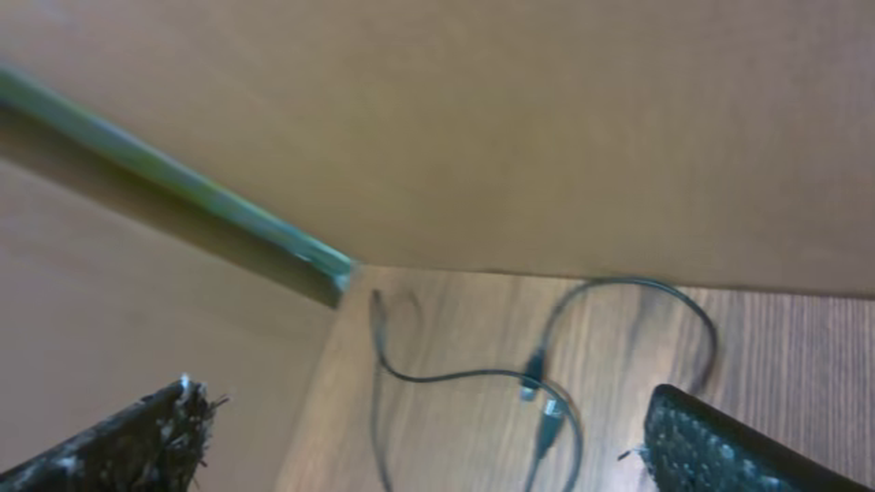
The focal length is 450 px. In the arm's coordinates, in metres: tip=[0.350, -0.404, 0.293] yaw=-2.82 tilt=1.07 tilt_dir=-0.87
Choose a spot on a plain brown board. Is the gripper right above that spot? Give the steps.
Plain brown board: pixel (563, 137)
Spot straight below the gripper: (672, 470)
Offset right in the picture ≈ 0.015 m, ignoring height (the point only appears left of the landing spot because of the viewpoint)
Offset up in the picture ≈ 0.141 m
Picture right, in the arm's axes = (cos(yaw), sin(yaw)) = (cos(-2.82), sin(-2.82)) = (-0.949, -0.316)
Picture up, in the arm's axes = (-sin(yaw), cos(yaw)) = (0.316, -0.949)
Move = offset right × picture right + offset up × picture up = 0.015 × (-0.949, -0.316) + 0.141 × (0.316, -0.949) = (0.030, -0.139) m
New position = tip + move = (0.350, -0.404) + (0.030, -0.139) = (0.380, -0.543) m
Length of the move = √(0.030² + (-0.139)²) = 0.142 m
Lined up (within 0.02 m)? 0.142 ≥ 0.02, so no
